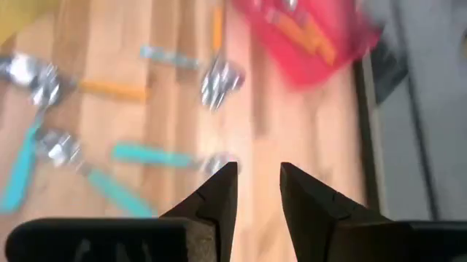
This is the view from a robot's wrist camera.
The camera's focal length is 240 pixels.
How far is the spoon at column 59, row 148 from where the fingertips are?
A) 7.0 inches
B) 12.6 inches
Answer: B)
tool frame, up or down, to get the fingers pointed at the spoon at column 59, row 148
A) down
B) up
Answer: A)
